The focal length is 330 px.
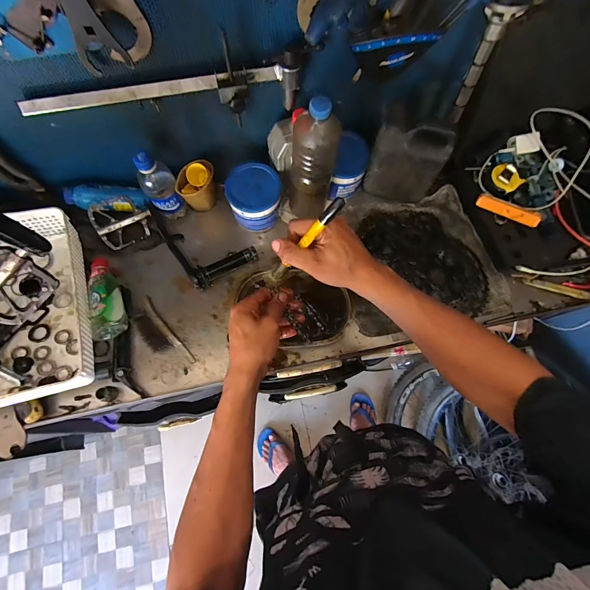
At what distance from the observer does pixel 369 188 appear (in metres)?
0.693

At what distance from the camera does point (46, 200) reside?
63.9 centimetres

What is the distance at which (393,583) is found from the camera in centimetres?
21.8

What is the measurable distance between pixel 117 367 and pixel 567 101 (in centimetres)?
96.4

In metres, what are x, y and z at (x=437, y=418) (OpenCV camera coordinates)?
(0.536, 0.464, 1.229)

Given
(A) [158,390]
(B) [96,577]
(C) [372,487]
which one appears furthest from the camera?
(B) [96,577]

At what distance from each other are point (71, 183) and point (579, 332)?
50.85 inches

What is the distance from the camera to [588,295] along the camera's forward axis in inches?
24.49

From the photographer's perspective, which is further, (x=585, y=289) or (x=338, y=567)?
(x=585, y=289)

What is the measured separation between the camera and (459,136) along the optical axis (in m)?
0.629

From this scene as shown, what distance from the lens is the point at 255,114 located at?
0.577m

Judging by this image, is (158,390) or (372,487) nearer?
(372,487)

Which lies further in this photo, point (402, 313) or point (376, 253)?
point (376, 253)

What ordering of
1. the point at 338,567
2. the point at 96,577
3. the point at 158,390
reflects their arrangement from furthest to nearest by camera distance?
the point at 96,577 > the point at 158,390 > the point at 338,567

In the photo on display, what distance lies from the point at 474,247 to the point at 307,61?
46.2cm

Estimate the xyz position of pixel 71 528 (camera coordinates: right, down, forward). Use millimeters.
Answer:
(-858, 896, 1251)

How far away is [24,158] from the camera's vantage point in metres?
0.555

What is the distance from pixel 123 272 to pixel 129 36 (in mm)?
394

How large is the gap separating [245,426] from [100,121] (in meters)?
0.527

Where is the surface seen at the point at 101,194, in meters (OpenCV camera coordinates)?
(-0.372, -0.194, 0.629)

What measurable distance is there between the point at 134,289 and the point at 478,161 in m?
0.733

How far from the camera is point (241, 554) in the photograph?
34.9 cm

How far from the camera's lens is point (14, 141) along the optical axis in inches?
20.66
